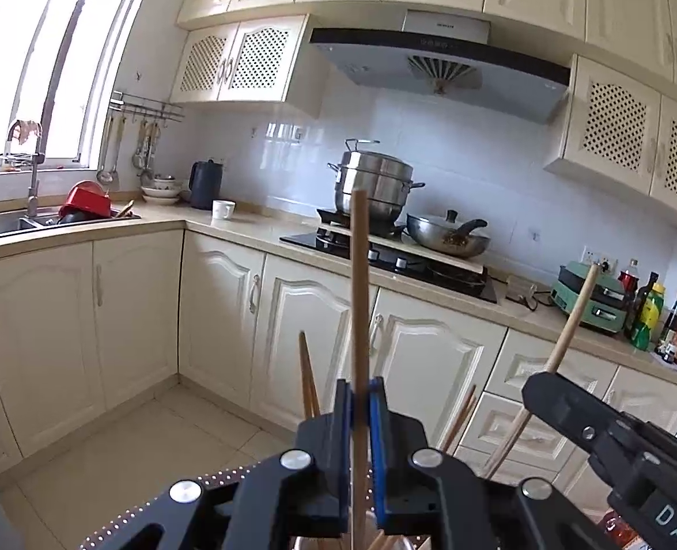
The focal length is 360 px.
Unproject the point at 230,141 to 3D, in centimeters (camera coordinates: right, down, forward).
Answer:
(-60.9, -75.5, 183.9)

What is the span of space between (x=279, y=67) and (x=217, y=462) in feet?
5.215

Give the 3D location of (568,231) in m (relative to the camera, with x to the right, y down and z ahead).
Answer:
(0.975, -0.202, 1.278)

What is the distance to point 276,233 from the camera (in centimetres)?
135.2

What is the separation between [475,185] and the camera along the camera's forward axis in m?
1.403

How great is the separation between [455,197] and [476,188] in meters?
0.100

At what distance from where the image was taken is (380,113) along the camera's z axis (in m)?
1.506

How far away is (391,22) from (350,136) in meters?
0.585

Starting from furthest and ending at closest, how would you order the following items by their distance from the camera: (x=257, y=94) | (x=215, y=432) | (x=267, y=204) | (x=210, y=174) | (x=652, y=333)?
1. (x=267, y=204)
2. (x=210, y=174)
3. (x=257, y=94)
4. (x=215, y=432)
5. (x=652, y=333)

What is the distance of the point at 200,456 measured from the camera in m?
1.097

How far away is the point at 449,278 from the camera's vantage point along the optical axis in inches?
46.02

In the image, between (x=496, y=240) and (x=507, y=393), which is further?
(x=496, y=240)

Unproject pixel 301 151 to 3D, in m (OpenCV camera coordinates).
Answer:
(-0.187, -0.620, 1.692)

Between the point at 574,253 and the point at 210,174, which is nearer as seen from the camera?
the point at 574,253

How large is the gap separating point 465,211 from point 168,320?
1.338 m

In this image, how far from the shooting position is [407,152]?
1491 millimetres

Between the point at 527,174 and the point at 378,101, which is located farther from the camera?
the point at 378,101

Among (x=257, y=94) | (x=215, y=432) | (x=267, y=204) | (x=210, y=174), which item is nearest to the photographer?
(x=215, y=432)

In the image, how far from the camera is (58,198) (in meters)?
1.164

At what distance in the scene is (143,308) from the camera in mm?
1200

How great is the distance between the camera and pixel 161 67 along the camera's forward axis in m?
1.436

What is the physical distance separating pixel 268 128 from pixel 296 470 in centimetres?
189.4

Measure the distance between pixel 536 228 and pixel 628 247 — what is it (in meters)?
0.465
